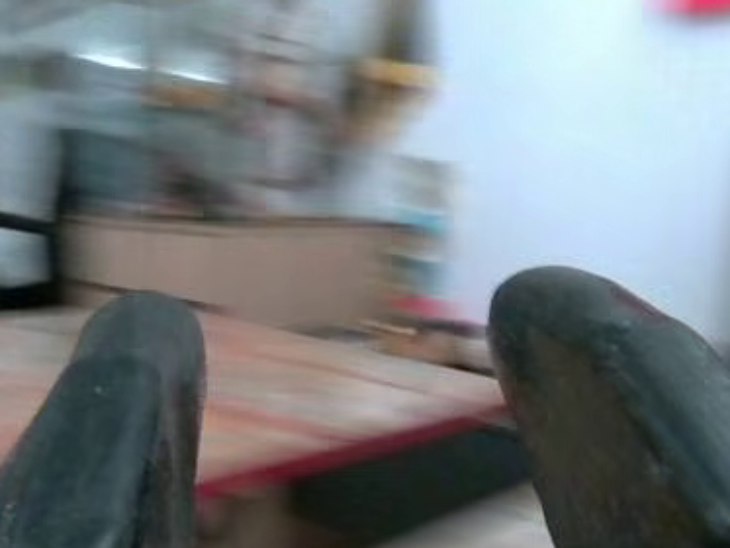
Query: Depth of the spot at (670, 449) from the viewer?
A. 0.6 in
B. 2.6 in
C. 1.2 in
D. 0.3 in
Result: B
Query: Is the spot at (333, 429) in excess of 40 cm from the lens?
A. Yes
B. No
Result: A
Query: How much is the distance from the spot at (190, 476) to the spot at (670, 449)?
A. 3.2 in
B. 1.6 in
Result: B
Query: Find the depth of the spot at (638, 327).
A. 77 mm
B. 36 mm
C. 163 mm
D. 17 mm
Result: A
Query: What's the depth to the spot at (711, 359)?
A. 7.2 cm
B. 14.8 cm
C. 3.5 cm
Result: A
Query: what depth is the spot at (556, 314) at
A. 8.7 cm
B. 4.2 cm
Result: A
